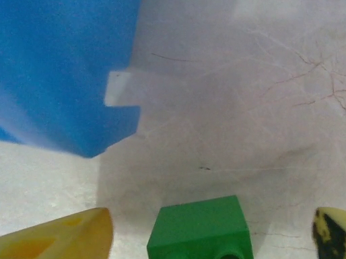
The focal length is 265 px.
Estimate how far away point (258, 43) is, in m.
0.10
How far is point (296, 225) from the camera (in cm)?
10.9
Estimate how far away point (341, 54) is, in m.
0.10
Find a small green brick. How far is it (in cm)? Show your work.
Location: (201, 243)
Endpoints: (148, 253), (249, 236)
Size in the image = sqrt((249 - 148)**2 + (253 - 236)**2) = 102 px
True size ~ 3.1 cm
Depth = focal length * true size / size in the image = 265 * 3.1 / 102 = 8.1 cm
